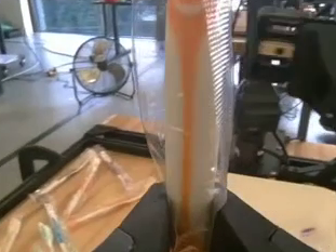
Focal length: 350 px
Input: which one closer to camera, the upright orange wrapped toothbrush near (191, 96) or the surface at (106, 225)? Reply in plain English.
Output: In the comparison between the upright orange wrapped toothbrush near (191, 96) and the surface at (106, 225), the closer to the camera is the upright orange wrapped toothbrush near (191, 96).
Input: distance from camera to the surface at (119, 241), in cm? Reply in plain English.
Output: The surface at (119, 241) lies at roughly 7 cm from the camera.
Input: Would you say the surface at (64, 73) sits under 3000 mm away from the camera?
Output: no
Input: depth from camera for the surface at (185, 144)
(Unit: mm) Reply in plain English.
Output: The range from the camera to the surface at (185, 144) is 88 mm.
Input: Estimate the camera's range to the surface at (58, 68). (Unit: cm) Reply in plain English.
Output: The z-distance from the camera to the surface at (58, 68) is 455 cm.
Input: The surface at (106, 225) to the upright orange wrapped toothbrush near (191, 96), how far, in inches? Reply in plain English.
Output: Measured in 3D, the distance from the surface at (106, 225) to the upright orange wrapped toothbrush near (191, 96) is 21 in.
